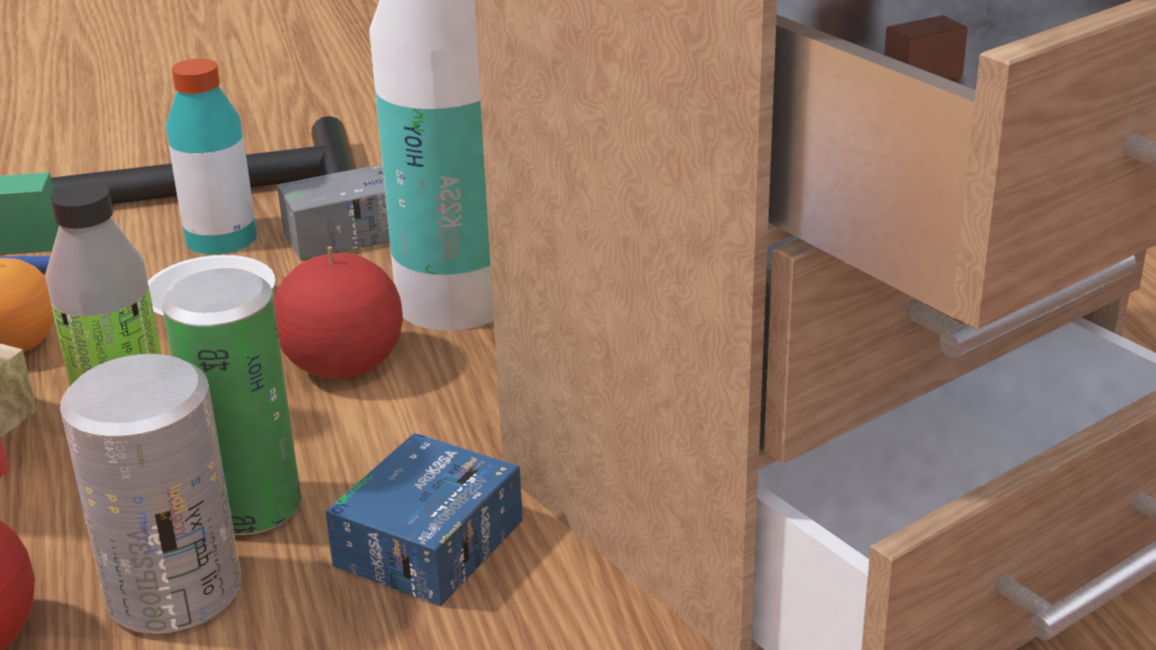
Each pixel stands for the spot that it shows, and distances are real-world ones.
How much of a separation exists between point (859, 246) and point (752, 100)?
0.067 meters

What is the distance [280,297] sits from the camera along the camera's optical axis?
92.5 cm

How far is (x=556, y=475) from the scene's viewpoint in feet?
2.672

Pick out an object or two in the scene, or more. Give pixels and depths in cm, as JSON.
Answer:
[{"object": "can", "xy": [243, 388], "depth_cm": 77.5}]

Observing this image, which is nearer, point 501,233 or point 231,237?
point 501,233

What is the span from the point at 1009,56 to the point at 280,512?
46.8 cm

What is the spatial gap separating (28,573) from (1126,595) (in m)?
0.520

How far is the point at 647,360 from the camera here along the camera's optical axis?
2.324ft

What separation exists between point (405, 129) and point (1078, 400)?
1.338ft

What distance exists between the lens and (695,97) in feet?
2.027

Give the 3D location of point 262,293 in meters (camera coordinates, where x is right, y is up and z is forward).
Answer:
(-0.153, 0.015, 0.771)

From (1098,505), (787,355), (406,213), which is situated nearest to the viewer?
(787,355)

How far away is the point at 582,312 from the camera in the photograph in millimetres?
740

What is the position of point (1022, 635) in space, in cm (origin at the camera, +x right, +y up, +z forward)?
(20.2, -14.1, 72.1)

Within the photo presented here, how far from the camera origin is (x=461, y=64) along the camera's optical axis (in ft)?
2.994

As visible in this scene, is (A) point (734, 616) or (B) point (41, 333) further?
(B) point (41, 333)

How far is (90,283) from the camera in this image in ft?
2.756

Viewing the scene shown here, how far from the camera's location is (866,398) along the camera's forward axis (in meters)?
0.684
